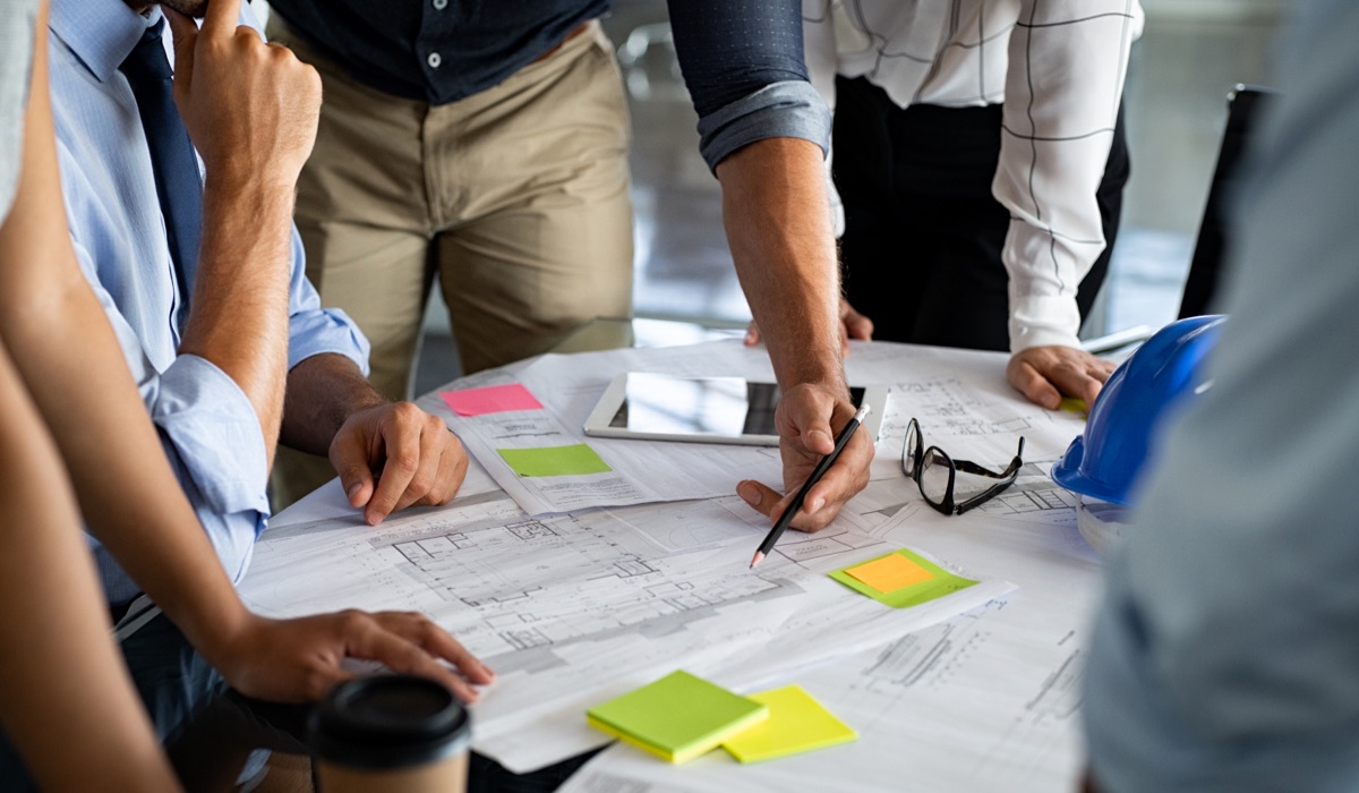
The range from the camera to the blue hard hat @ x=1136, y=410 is 1.48 metres.
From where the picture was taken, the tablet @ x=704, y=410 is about 1.74 metres away.
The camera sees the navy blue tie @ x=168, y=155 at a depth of 1.61 metres.
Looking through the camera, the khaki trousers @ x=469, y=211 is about 2.17 metres away.
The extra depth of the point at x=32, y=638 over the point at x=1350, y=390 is 0.17 metres.
